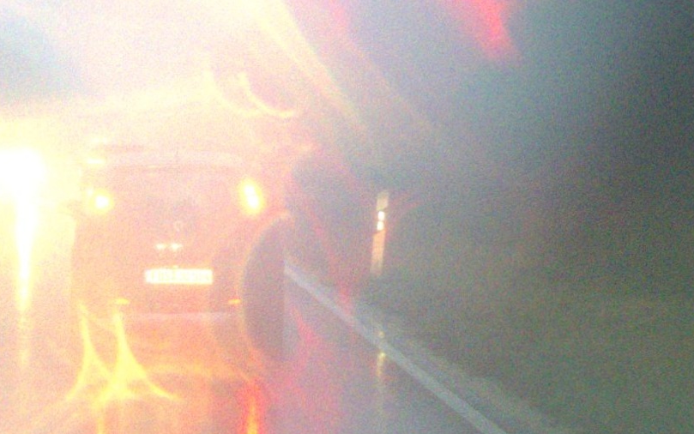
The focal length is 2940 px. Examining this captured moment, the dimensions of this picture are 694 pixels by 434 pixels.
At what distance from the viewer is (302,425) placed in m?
21.9

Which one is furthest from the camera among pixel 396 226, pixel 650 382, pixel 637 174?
pixel 637 174

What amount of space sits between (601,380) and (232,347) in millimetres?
4820

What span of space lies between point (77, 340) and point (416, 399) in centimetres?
1025

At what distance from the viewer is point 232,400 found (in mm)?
21872

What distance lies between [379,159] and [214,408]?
32.9 feet

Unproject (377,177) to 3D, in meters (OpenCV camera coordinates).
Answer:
(0.32, -0.42, 31.50)

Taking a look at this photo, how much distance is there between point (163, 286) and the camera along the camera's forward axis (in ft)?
71.4

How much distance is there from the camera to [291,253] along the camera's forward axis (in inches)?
863

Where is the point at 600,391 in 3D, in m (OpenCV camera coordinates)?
(1.51, 1.03, 17.67)

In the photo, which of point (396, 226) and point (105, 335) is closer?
point (105, 335)

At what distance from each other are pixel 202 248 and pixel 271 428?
1.43m

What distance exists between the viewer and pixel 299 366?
21860 millimetres

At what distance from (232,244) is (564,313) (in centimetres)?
413

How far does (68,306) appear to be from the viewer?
21844 millimetres

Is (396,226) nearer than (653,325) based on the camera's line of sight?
No

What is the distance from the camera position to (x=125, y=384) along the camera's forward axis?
21.8m

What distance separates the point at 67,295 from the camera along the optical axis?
21918 millimetres

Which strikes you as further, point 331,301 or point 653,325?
point 653,325

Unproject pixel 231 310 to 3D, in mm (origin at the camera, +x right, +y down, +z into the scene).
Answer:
(-859, 696, 21864)

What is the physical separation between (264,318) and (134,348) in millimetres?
994

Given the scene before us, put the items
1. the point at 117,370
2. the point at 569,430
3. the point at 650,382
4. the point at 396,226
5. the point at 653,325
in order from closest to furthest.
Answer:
the point at 569,430 < the point at 650,382 < the point at 117,370 < the point at 653,325 < the point at 396,226

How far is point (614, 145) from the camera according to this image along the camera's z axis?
4046 centimetres
